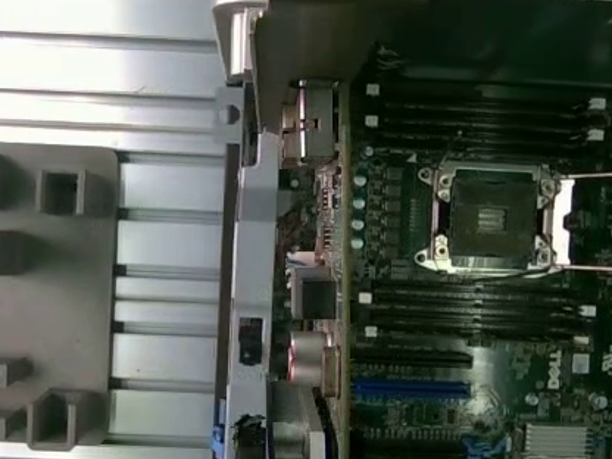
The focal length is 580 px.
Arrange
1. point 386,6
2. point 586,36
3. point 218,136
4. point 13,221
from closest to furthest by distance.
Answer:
point 386,6 < point 218,136 < point 586,36 < point 13,221

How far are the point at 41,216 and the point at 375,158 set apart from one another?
23.1 cm

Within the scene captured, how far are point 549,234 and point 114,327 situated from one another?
302 mm

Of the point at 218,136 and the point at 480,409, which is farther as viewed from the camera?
the point at 480,409

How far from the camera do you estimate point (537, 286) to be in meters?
0.396

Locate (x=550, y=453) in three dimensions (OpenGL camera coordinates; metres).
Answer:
(0.165, -0.151, -0.387)

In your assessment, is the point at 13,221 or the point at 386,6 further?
the point at 13,221

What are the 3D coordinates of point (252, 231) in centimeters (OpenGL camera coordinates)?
(-2.2, -0.1, -23.6)

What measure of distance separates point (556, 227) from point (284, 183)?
0.595ft

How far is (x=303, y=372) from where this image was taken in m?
0.141

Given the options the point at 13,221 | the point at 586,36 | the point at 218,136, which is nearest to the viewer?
the point at 218,136

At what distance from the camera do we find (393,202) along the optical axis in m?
0.386

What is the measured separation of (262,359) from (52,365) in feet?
0.724

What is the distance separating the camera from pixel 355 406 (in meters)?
0.386

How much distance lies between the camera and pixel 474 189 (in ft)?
1.298

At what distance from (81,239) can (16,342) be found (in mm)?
85

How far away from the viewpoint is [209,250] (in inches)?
15.79

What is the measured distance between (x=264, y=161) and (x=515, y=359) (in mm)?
243

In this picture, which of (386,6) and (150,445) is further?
(150,445)

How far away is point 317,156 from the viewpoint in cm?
12.7

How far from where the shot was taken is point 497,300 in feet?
1.292

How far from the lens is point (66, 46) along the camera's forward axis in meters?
0.401

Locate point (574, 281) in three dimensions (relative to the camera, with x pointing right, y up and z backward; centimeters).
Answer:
(18.1, -3.6, -39.9)
